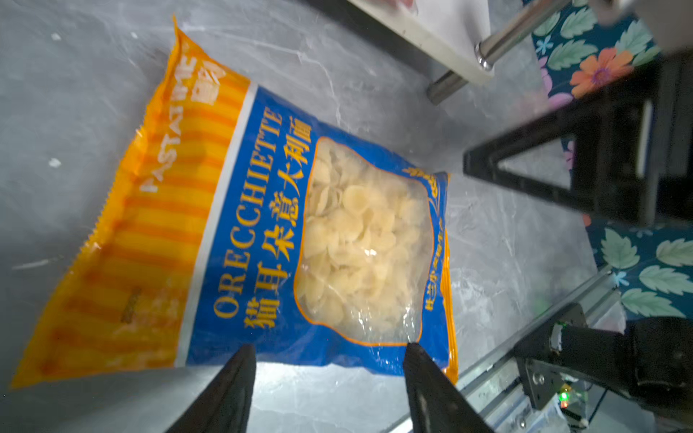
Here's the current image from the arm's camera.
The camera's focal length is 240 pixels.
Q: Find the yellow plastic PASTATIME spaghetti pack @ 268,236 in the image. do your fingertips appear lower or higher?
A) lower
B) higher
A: A
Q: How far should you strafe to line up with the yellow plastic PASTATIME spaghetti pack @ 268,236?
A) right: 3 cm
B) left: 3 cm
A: B
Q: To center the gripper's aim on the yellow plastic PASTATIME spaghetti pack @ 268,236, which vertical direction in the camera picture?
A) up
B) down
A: A
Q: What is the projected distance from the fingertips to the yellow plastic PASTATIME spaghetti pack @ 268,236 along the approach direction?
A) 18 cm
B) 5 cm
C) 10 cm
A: B
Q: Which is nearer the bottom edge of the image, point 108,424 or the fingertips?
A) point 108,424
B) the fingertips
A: A
